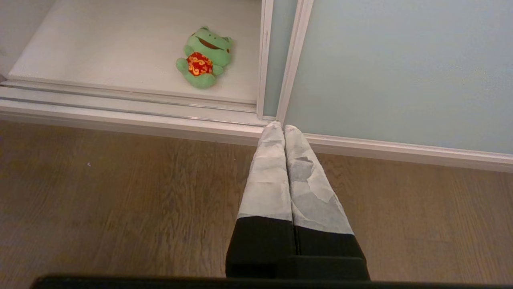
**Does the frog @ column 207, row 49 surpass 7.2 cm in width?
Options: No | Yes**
Yes

